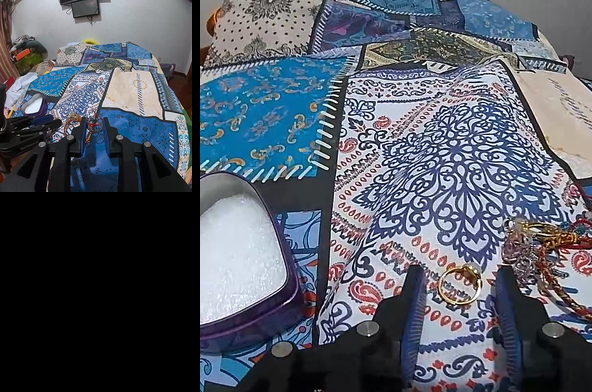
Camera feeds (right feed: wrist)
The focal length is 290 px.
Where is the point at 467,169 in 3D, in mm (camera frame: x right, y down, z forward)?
(40, -15, 161)

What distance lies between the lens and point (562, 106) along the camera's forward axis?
278 millimetres

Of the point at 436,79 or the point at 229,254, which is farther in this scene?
the point at 436,79

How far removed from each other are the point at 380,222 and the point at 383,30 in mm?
550

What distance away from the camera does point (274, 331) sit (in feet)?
0.421

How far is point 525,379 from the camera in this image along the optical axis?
5.8 centimetres

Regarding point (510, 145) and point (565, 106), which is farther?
point (565, 106)

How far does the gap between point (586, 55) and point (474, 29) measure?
1642 mm

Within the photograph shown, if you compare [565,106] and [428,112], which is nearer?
[428,112]

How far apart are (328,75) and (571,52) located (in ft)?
6.449

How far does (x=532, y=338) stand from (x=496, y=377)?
28 millimetres

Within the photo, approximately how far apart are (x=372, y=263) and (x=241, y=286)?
0.070m

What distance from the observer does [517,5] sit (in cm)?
127.9

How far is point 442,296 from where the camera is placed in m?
0.116

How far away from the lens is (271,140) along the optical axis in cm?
22.6

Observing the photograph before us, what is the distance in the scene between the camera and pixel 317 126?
0.765ft

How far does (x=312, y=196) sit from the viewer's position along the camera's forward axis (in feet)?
0.639

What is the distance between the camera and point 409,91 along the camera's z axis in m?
0.270

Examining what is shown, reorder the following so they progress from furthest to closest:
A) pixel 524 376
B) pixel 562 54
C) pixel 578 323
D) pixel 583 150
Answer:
1. pixel 562 54
2. pixel 583 150
3. pixel 578 323
4. pixel 524 376

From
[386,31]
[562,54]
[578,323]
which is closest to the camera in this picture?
[578,323]

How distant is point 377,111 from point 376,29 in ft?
1.339

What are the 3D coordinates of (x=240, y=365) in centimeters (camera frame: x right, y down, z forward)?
(-8.7, 8.4, 11.7)

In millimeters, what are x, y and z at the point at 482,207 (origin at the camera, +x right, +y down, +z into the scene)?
(45, 6, 146)
